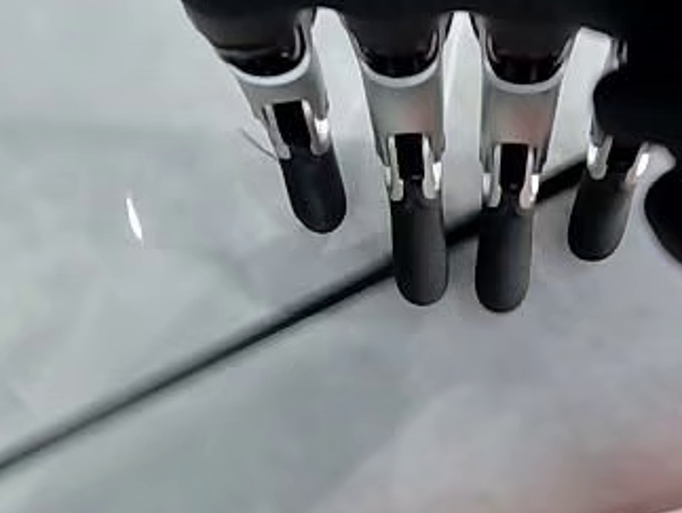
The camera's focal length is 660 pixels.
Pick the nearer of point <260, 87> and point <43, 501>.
point <260, 87>
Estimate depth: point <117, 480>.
about 22.7 cm
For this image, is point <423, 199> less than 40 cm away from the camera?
yes
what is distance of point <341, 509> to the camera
about 21.6 cm
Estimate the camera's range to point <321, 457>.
about 21.2 cm
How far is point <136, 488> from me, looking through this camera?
about 22.6 cm
